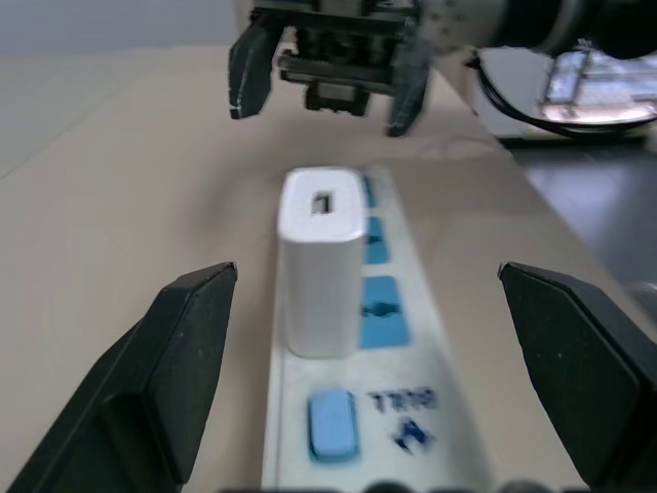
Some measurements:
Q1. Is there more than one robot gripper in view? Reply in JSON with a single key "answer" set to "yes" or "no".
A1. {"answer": "yes"}

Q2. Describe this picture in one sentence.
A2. Seen between two dark gripper fingers, a white charger with a USB port stands on a white power strip with blue markings on a pale table, while another robot gripper hangs above it.

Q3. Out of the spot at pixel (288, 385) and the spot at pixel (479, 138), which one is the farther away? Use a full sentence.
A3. Depth comparison of the spot at pixel (288, 385) and the spot at pixel (479, 138): the farther is the spot at pixel (479, 138).

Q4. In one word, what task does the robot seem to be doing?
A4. Grasping

